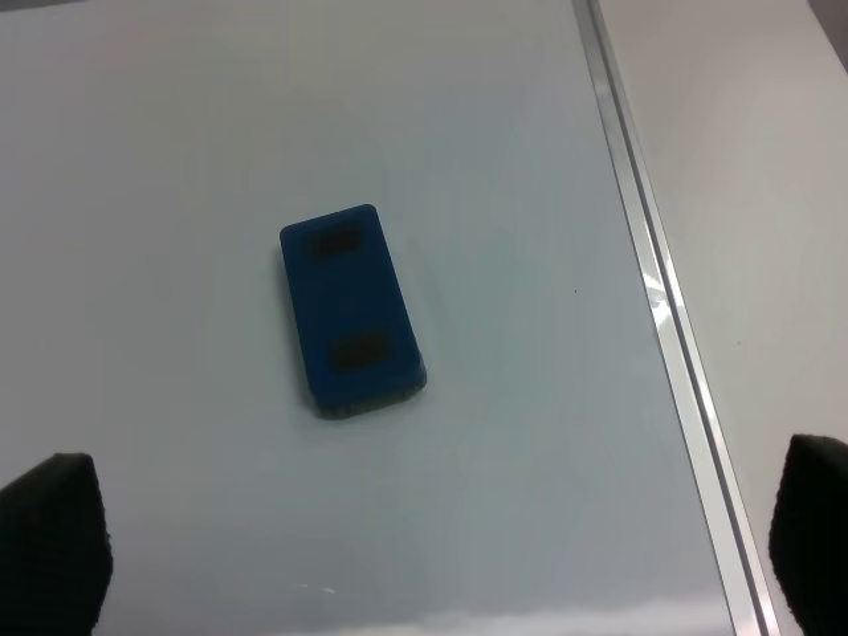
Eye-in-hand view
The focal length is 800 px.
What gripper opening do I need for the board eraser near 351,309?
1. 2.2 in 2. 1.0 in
1
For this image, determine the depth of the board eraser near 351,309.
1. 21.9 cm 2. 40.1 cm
2
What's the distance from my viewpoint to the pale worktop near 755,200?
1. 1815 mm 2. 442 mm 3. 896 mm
2
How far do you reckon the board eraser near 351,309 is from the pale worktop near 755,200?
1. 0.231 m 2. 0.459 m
1
